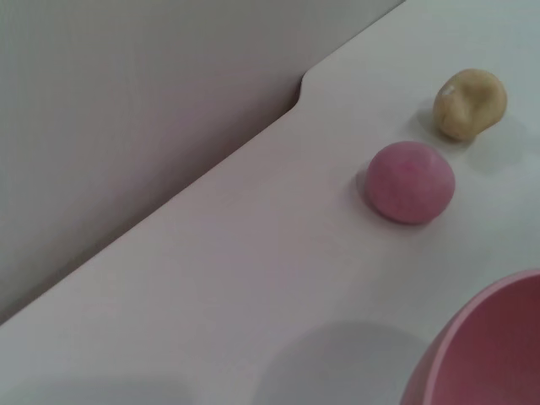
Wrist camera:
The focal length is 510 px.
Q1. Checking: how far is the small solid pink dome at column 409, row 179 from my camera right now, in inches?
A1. 14.6 in

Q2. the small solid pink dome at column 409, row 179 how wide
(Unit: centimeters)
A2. 6.4 cm

